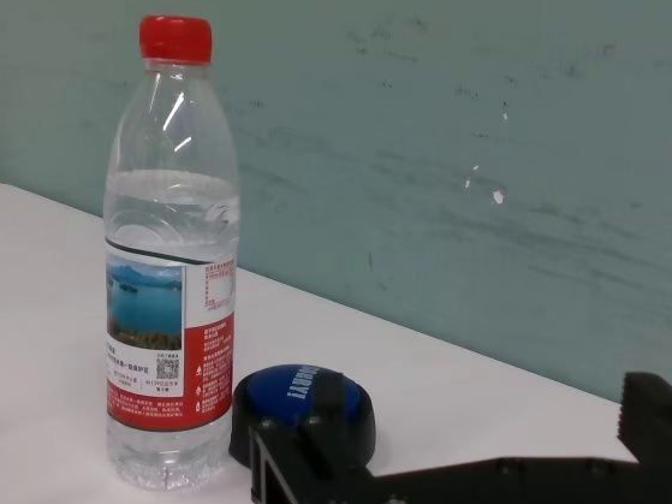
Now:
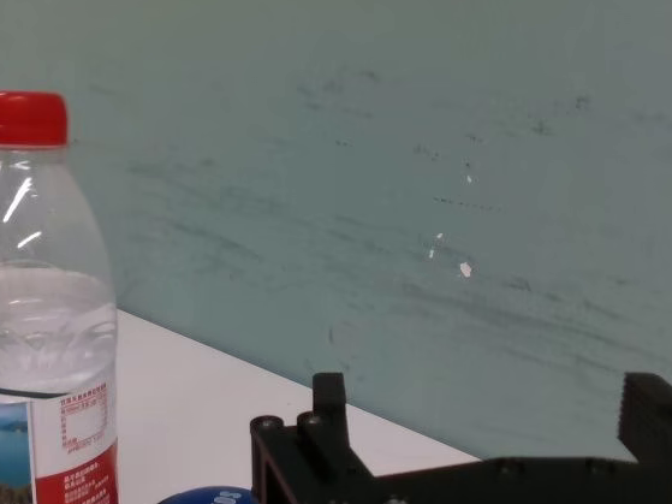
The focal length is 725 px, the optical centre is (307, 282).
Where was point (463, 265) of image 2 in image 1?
[496, 193]
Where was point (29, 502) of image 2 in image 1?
[178, 347]
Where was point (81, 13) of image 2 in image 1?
out of view
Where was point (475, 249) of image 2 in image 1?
[506, 177]
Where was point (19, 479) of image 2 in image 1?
[173, 328]
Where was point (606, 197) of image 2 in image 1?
[625, 132]
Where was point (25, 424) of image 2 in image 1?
[180, 283]
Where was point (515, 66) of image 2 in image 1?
[550, 17]
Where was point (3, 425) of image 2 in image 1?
[164, 283]
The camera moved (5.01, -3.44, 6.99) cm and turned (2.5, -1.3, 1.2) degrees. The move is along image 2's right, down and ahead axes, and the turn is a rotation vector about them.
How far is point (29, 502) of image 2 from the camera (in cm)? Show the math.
In image 1: (178, 347)
Lens distortion: small
Corrected for the turn = (178, 347) rotated by (-2.5, 1.3, -1.2) degrees = (196, 381)
Parallax in x = 196 - 29 = 167 px
Pixels from centre = 196 - 307 = -111 px
Depth = (focal length * move right - pixels from centre * move ahead) / parallax = (725 * 5.01 - (-111) * 6.99) / 167 = (3632.25 - (-775.89)) / 167 = 4408.14 / 167 = 26.4 cm
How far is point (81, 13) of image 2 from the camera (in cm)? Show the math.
In image 1: out of view, so can't triangulate
Estimated depth: about 69.1 cm
